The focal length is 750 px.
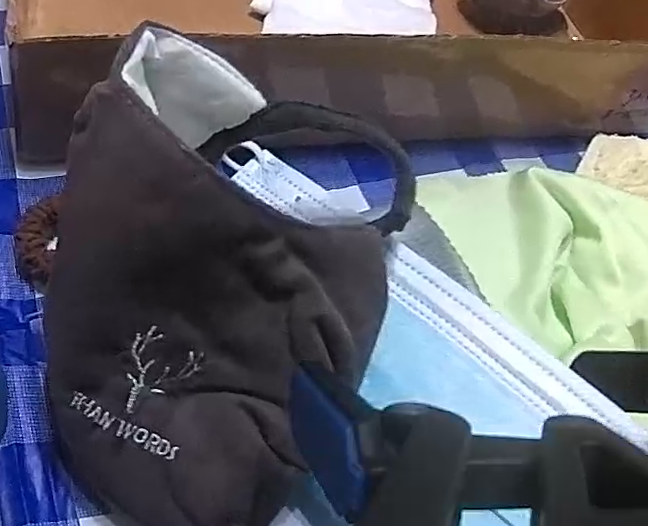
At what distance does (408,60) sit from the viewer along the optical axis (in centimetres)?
28.7

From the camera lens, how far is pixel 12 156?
10.91 inches

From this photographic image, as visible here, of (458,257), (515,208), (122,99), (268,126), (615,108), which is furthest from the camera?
(615,108)

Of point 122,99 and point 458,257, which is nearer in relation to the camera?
point 122,99

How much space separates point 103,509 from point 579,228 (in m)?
0.207

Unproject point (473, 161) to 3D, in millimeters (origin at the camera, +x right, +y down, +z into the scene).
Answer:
(71, -46, 343)

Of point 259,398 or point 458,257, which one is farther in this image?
point 458,257

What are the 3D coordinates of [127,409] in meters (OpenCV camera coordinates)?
(-0.051, 0.040, 0.193)

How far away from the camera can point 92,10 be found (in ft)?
1.097

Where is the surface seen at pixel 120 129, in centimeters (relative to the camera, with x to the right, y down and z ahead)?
(-4.7, -3.1, 16.8)

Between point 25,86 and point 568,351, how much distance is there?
222 mm

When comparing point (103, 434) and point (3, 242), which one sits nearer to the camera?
point (103, 434)

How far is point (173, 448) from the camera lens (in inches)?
7.69

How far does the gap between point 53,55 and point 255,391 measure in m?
0.133

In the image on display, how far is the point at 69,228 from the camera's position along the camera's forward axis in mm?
175

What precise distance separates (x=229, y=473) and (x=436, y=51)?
18.0cm

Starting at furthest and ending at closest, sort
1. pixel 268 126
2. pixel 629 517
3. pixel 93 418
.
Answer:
pixel 268 126
pixel 93 418
pixel 629 517

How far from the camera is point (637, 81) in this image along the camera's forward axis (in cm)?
34.9

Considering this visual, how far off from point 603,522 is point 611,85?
313 millimetres

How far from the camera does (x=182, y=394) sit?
0.196 meters

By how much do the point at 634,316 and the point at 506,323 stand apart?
0.091 meters

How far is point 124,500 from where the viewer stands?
0.205 metres

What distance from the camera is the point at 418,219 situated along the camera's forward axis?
0.845ft
